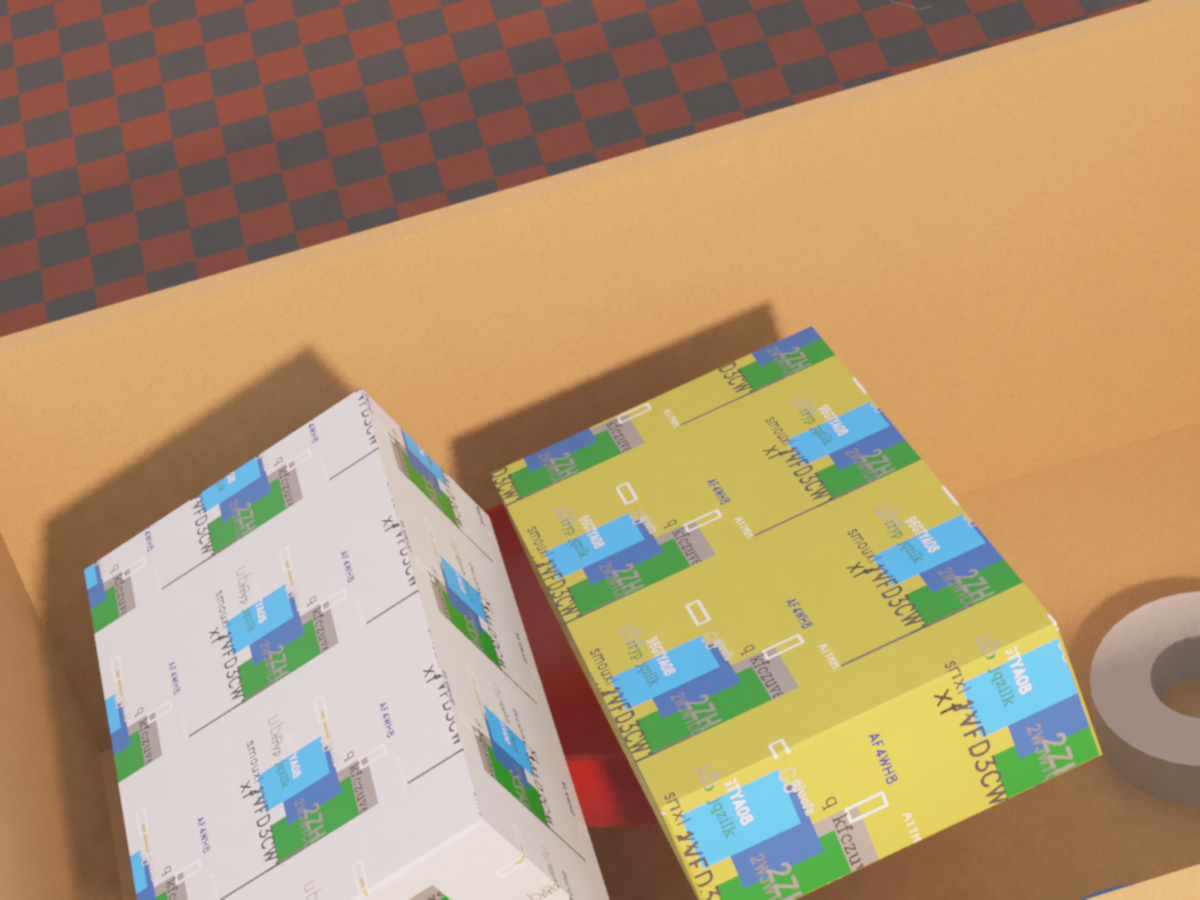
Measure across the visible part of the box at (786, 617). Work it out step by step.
Actual size ≈ 10.0 cm
Opposite edges: (601, 705), (978, 528)
Apparent size = √((978 − 601)² + (705 − 528)²) = 416 px
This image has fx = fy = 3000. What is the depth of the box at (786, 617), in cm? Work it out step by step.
Depth = focal length × actual size ÷ apparent size = 3000 × 10.0 ÷ 416 = 72.1 cm
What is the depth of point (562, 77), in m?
1.17
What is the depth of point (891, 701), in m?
0.68
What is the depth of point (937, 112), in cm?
86.7
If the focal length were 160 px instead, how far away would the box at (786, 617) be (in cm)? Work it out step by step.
Depth = focal length × actual size ÷ apparent size = 160 × 10.0 ÷ 416 = 3.8 cm
